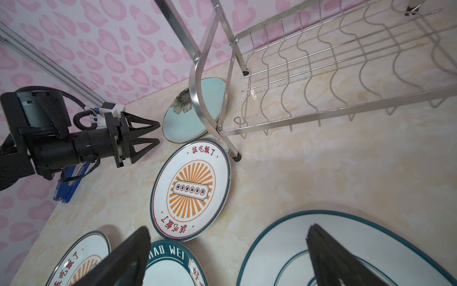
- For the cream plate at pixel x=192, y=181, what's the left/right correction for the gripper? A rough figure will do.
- Should be 6 cm to the left.
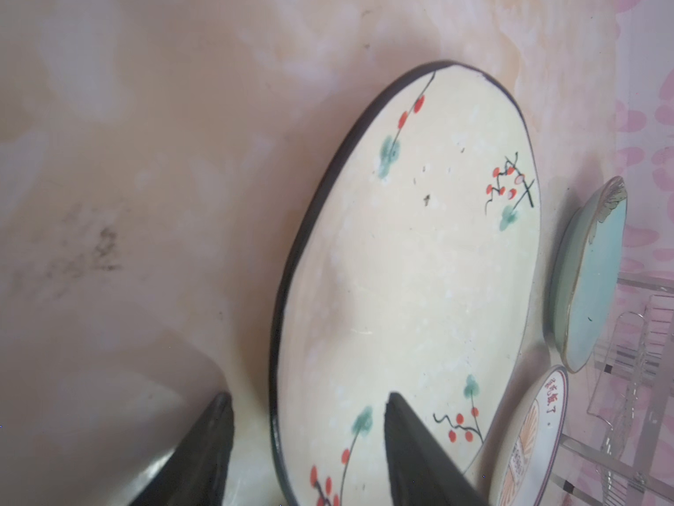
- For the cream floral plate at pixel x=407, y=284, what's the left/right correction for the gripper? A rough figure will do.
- Should be 5 cm to the right.
